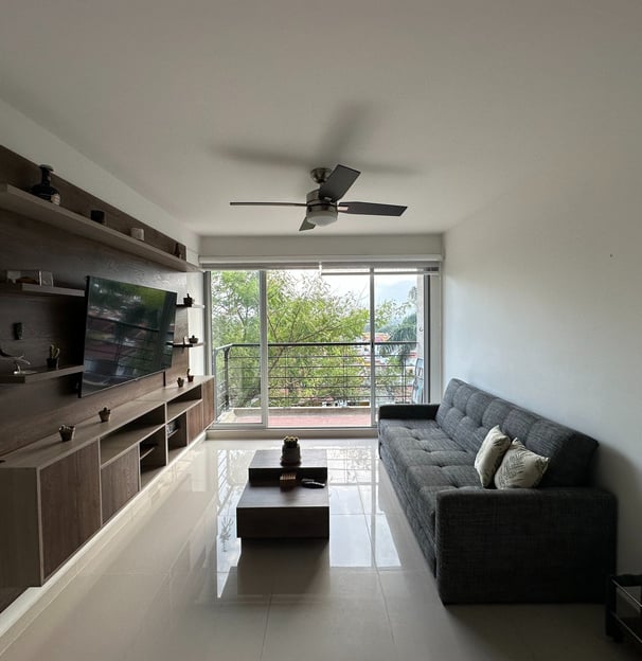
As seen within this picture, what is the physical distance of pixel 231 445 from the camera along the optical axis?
4508 millimetres

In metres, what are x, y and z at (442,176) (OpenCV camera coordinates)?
(0.86, -1.09, 2.76)

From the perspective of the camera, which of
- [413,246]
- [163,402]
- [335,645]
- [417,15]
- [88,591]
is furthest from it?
[413,246]

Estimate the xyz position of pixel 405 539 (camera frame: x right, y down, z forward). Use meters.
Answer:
(0.55, 1.36, 2.55)

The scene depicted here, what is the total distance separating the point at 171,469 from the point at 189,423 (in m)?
0.57

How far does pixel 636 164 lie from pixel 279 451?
303 centimetres

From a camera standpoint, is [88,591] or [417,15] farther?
[88,591]

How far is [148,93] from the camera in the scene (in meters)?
1.73

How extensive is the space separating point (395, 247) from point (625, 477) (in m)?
3.28

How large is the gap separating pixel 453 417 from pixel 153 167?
3.04m

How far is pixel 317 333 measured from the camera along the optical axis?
4.98 m

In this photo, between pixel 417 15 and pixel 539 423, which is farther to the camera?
pixel 539 423

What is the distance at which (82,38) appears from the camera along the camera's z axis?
1.39 meters

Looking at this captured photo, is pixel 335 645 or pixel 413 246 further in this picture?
pixel 413 246

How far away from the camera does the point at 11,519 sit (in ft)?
5.26

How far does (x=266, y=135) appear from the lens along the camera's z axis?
6.95 ft

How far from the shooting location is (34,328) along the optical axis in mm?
1963

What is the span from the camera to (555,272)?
2480mm

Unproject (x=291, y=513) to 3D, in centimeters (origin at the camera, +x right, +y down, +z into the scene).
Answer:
(-18, 113, 243)

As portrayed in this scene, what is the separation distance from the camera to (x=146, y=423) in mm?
2926

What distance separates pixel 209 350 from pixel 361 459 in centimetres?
224

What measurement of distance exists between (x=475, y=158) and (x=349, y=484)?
2.67m

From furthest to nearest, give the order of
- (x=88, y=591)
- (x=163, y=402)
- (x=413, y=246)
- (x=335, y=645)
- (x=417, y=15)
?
(x=413, y=246), (x=163, y=402), (x=88, y=591), (x=335, y=645), (x=417, y=15)
